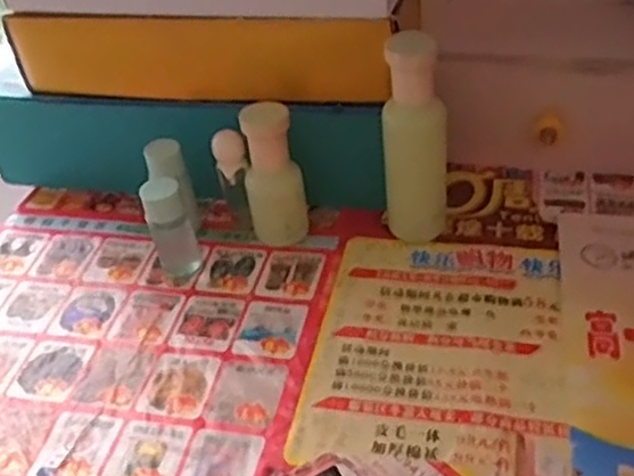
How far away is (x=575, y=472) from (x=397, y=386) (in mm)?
116

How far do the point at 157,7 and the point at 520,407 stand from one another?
391 mm

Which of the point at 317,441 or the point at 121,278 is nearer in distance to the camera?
the point at 317,441

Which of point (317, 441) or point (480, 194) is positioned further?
point (480, 194)

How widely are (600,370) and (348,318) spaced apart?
0.166 m

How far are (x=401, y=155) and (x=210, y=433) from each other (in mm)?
228

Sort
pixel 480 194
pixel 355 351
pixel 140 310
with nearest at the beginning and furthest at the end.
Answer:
pixel 355 351 → pixel 140 310 → pixel 480 194

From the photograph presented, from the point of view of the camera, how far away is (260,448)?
0.446 metres

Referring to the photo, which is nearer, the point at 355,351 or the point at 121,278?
the point at 355,351

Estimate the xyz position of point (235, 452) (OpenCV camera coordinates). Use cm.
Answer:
(-4.8, 12.6, 44.6)

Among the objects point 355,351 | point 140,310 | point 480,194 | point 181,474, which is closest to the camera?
point 181,474

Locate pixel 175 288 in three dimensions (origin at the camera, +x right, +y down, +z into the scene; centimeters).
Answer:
(-10.3, 3.7, 55.9)

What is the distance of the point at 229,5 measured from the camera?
1.851 feet

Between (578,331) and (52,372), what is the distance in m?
0.346

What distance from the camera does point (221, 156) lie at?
1.860 ft

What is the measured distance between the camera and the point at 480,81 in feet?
2.061

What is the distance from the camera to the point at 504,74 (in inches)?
24.37

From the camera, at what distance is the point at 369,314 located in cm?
51.7

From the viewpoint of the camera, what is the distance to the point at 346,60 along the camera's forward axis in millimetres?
550

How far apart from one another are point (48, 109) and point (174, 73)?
0.373 ft

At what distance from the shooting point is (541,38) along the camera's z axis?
2.351 feet

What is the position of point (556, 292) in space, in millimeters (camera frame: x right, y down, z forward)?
(164, 37, 514)

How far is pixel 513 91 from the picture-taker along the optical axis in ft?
2.080
